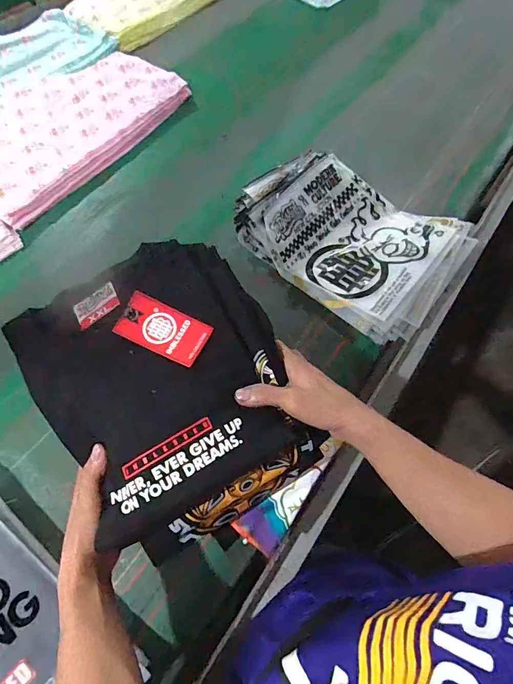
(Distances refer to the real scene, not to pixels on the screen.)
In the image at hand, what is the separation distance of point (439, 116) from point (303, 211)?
1.791ft

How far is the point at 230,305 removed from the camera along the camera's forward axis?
414mm

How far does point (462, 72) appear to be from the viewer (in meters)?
1.050

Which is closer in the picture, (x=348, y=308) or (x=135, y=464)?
(x=135, y=464)

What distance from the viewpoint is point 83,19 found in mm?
1040

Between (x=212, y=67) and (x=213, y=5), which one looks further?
(x=213, y=5)

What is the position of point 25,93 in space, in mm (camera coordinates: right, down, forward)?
(-512, -551, 870)

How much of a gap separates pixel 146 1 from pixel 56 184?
765 millimetres

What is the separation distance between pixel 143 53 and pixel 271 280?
0.800 m

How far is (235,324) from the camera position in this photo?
1.336 ft

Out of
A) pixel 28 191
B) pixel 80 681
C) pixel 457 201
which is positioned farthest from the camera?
pixel 457 201

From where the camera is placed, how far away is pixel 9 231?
2.372ft

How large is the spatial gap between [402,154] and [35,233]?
2.661 ft

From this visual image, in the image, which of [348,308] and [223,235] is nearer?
[348,308]

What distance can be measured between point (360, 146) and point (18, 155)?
751 millimetres

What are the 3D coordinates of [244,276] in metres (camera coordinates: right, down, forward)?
(-0.021, -0.121, 0.723)

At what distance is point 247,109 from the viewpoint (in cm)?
95.7

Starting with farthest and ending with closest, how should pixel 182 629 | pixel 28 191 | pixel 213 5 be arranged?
pixel 213 5 → pixel 28 191 → pixel 182 629

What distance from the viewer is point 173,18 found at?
108.6cm

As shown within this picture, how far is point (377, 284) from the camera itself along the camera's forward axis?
681 millimetres

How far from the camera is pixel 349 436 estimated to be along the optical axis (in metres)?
0.393

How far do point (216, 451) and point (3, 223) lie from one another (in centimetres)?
64.5

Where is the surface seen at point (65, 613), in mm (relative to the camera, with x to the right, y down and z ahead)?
(-177, 252, 363)
